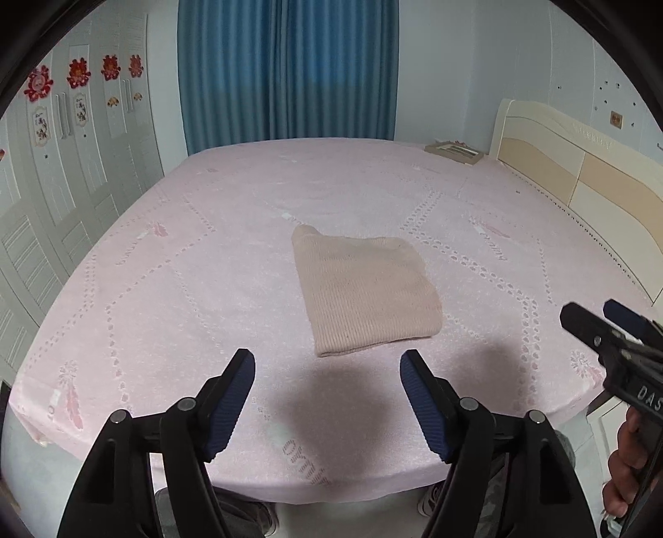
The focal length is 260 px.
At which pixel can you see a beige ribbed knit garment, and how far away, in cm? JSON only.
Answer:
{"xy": [365, 290], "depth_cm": 42.5}

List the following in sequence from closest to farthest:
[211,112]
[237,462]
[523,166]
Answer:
[237,462] < [523,166] < [211,112]

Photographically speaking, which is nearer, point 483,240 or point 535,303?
point 535,303

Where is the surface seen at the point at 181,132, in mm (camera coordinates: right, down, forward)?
(-1329, -1411, 1733)

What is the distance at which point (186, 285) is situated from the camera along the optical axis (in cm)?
46.3

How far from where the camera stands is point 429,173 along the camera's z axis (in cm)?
98.8

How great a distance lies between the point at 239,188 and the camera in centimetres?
81.2

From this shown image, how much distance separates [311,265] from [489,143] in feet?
6.82

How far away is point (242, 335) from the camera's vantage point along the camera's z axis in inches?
14.78

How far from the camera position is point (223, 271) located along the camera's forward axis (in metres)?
0.49

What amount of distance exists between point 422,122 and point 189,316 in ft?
7.73

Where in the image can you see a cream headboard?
[580,178]

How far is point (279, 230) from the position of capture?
60.6cm

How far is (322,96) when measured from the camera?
1.67m

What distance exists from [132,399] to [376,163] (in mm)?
1171

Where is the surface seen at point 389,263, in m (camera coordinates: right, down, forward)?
(0.116, -0.043, 0.468)

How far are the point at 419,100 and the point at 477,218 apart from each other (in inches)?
68.63

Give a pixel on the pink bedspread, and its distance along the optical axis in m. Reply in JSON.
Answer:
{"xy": [207, 290], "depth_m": 0.453}

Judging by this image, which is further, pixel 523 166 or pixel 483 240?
pixel 523 166

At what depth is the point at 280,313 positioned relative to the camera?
405 mm
